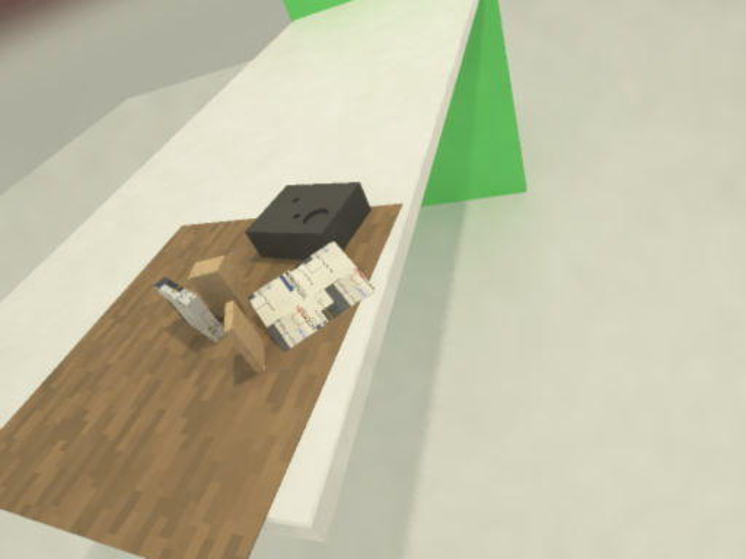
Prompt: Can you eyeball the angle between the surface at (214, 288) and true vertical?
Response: 0 degrees

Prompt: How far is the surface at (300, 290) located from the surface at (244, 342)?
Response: 86 millimeters

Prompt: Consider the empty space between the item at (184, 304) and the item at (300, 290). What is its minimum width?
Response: 36 millimeters

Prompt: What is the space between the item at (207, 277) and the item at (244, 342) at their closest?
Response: 55 millimeters

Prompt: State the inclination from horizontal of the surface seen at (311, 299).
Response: 20 degrees

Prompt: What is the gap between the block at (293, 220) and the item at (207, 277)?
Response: 59 millimeters

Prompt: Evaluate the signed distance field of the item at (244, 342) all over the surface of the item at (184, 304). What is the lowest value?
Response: 46 millimeters

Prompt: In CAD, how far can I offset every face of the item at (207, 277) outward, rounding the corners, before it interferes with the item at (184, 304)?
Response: 9 millimeters

